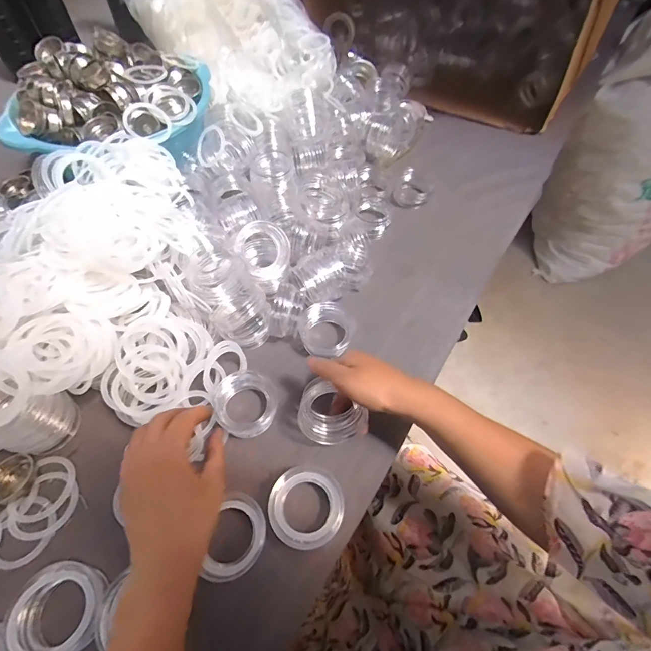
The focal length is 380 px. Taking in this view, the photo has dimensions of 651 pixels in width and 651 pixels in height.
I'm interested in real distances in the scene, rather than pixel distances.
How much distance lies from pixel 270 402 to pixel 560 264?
1.394 m

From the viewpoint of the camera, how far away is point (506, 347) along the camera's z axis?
4.338ft

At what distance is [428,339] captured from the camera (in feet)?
1.594

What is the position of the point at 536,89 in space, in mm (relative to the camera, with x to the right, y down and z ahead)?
(419, -468, 729)

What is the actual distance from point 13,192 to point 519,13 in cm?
101.3

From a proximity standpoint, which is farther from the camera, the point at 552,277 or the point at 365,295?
the point at 552,277

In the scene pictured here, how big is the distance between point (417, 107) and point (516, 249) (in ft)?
3.114

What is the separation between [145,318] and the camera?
15.30 inches

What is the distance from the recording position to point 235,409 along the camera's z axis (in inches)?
16.83

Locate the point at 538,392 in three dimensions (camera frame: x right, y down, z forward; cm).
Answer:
(69.6, 21.8, 122.6)

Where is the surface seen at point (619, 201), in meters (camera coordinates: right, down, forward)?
(0.936, -0.393, 1.178)

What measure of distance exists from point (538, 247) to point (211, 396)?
1.445m

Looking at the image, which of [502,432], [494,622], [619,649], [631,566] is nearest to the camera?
[619,649]

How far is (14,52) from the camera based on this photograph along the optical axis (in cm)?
74.0

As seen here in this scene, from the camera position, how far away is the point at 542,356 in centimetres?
130.1

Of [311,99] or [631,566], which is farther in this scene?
[311,99]

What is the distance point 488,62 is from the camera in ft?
2.573

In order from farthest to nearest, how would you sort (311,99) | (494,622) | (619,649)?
(311,99) > (494,622) > (619,649)

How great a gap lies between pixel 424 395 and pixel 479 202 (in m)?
0.437

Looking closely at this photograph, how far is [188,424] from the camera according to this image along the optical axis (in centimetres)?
31.0

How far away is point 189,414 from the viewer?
319 mm

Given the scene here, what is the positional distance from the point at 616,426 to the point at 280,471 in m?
1.188

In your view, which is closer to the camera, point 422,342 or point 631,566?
point 631,566
